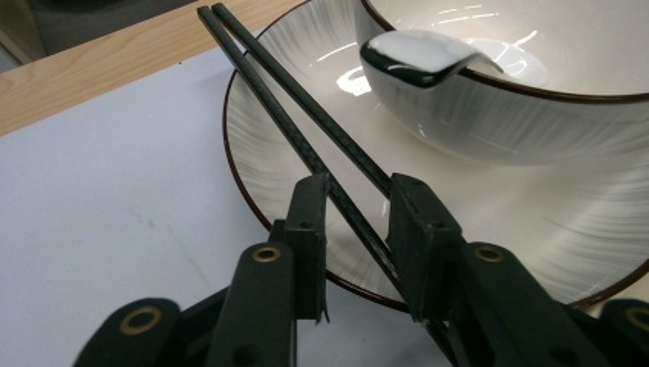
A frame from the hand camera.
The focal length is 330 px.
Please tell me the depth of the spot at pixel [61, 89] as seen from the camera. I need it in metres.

0.225 m

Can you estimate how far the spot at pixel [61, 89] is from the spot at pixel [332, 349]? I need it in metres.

0.245 m

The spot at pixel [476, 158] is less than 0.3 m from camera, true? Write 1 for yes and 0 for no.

1

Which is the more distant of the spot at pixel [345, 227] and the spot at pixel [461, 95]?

The spot at pixel [345, 227]

